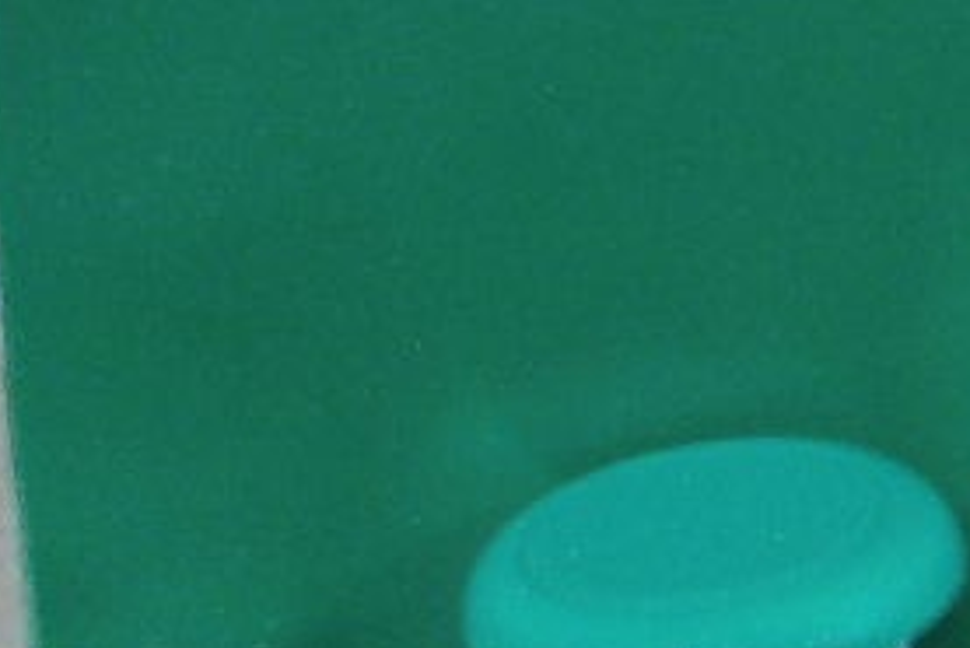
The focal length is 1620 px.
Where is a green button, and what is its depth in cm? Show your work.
Location: (695, 590)
Endpoints: (467, 636), (958, 538)
Size in pixels = √((958 - 467)² + (636 - 538)²) = 501 px
True size ≈ 4.1 cm
Distance from the camera = focal length · true size / size in pixels = 1620 · 4.1 / 501 = 13.3 cm
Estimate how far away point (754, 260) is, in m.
0.139
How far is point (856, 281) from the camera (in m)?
0.139
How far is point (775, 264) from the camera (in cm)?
13.9
